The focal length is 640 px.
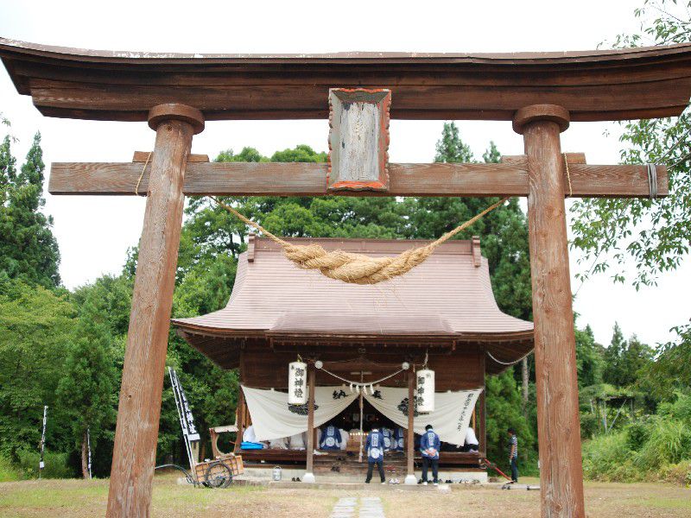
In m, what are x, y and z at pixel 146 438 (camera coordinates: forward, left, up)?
(4.67, 1.45, -1.31)

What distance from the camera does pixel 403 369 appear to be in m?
13.1

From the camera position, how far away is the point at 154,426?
4.75m

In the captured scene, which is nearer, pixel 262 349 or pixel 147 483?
pixel 147 483

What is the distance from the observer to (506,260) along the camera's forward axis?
2594 centimetres

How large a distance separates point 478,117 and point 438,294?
10.8 m

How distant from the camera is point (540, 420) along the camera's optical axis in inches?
188

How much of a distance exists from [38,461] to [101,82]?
15.4 metres

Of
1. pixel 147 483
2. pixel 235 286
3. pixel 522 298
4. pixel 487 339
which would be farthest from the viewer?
pixel 522 298

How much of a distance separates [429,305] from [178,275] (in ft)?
56.2

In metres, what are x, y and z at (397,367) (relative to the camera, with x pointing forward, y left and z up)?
(13.34, -1.09, -2.26)

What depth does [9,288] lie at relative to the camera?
22.7 m

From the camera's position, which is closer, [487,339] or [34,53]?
[34,53]

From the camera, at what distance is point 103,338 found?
18469 mm

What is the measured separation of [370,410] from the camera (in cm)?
1653

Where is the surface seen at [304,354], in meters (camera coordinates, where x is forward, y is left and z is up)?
(13.57, 0.87, -2.02)

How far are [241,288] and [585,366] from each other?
17217 millimetres

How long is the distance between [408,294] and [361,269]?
35.1 ft

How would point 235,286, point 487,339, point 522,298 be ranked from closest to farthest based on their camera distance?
point 487,339
point 235,286
point 522,298

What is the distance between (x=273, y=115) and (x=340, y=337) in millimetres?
7707

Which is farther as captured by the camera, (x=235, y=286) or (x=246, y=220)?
(x=235, y=286)

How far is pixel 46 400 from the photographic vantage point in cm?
1844

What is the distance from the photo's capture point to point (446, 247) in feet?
57.3
